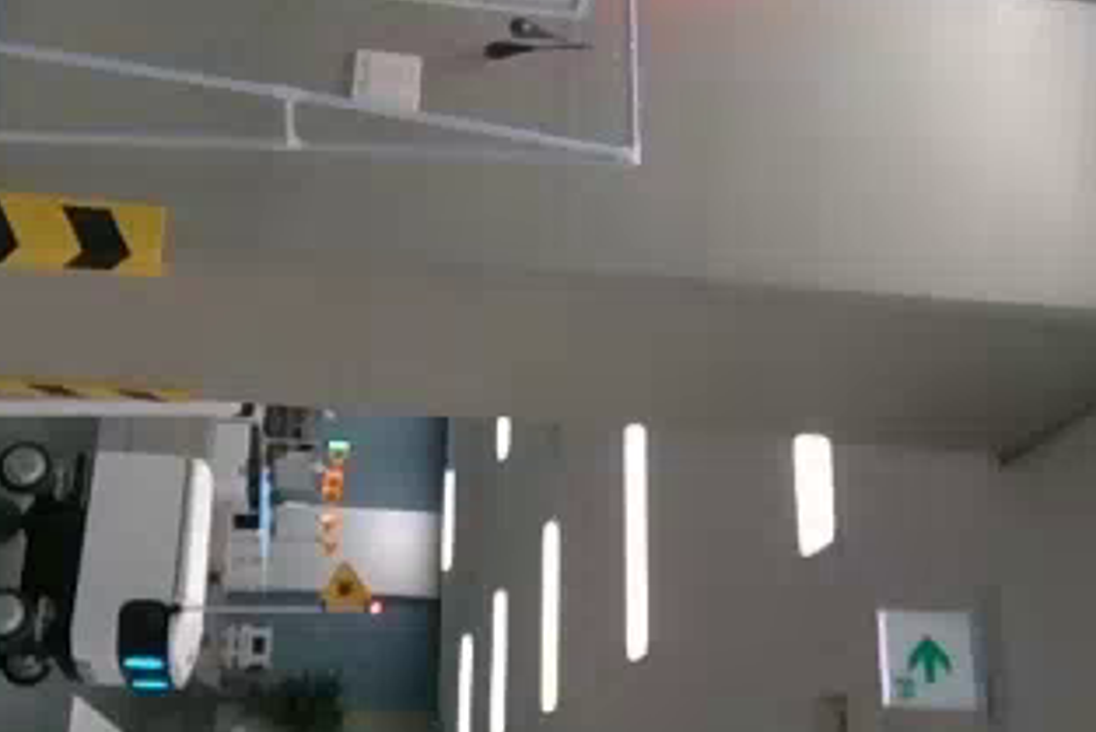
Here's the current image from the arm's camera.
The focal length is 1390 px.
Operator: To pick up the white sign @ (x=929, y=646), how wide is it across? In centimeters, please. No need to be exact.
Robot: My estimate is 23 cm.
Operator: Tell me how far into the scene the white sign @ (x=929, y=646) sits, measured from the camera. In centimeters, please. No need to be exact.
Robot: About 323 cm from the camera.
